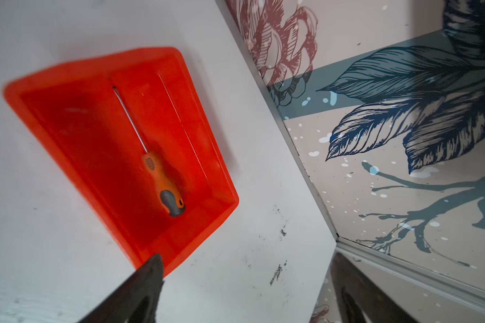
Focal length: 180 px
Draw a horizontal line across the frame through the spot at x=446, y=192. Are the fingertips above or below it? Below.
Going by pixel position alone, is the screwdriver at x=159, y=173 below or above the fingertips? Above.
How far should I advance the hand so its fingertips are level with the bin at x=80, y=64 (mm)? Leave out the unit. 93
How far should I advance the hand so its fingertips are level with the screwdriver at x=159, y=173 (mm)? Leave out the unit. 132
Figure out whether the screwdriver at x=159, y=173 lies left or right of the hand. left
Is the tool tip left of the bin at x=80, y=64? No.
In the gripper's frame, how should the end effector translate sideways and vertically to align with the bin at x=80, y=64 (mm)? left: 124 and up: 85
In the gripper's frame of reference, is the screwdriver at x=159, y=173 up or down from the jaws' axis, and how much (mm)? down: 29
